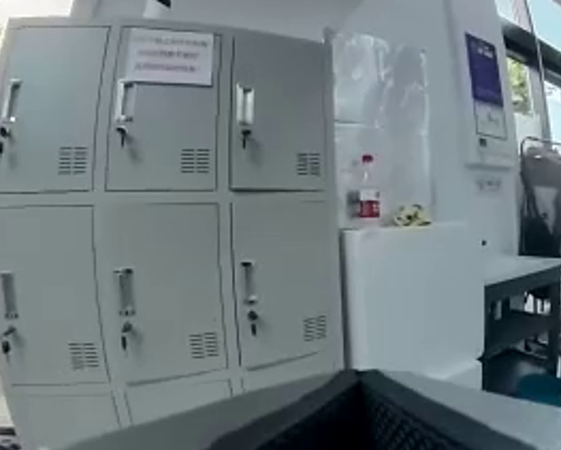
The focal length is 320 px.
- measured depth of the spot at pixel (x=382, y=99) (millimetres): 1020
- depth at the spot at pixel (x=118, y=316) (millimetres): 752
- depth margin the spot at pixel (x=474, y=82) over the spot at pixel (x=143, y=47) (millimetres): 806
